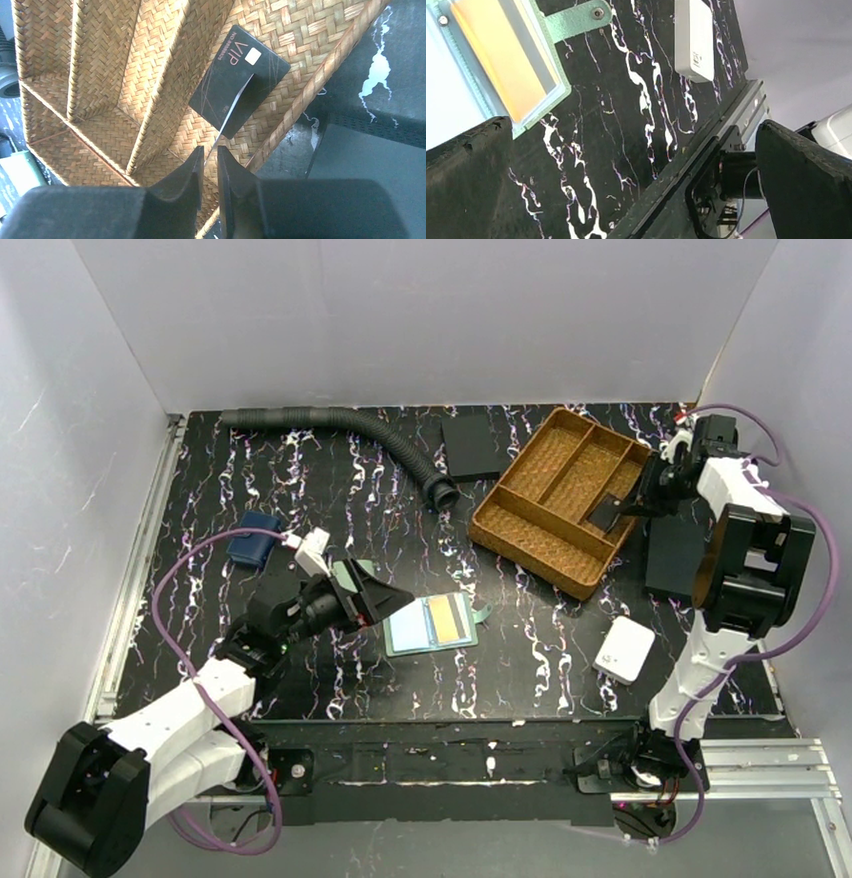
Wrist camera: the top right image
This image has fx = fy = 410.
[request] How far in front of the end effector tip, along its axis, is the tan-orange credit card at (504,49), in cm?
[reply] 10.3 centimeters
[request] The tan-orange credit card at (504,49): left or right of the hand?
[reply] left
